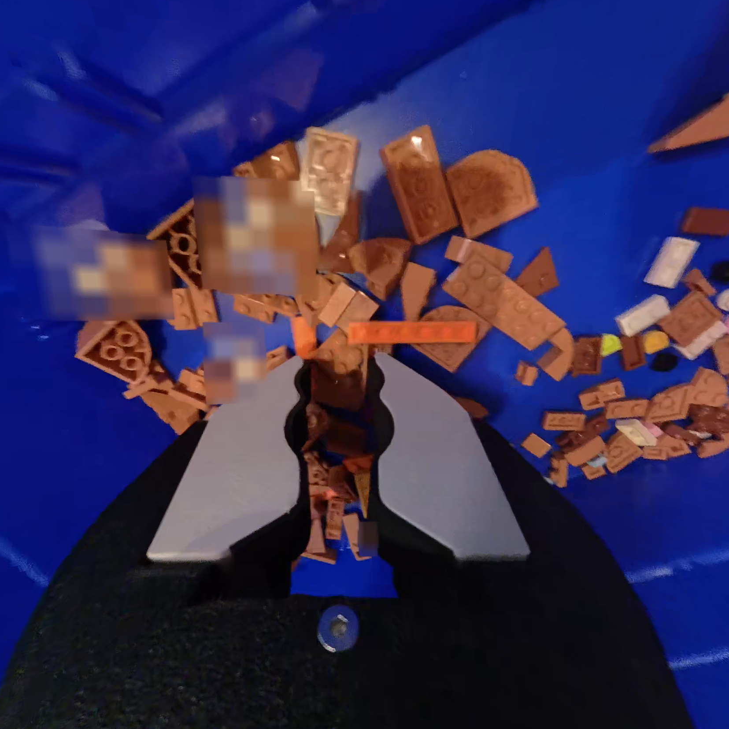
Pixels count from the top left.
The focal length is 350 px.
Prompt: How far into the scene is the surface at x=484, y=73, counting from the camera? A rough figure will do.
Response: 5 in

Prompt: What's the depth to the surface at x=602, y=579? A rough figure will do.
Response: 2 in

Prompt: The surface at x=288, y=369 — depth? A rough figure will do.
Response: 5 in

